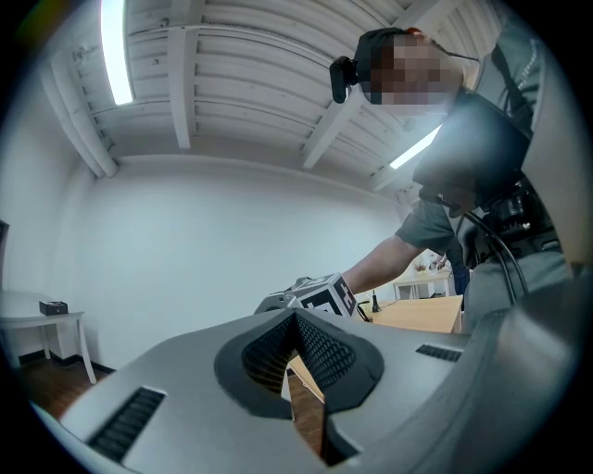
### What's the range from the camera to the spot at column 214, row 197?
143.9 cm

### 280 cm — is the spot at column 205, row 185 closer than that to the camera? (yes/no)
yes

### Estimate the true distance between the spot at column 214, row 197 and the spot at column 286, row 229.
91.7 cm

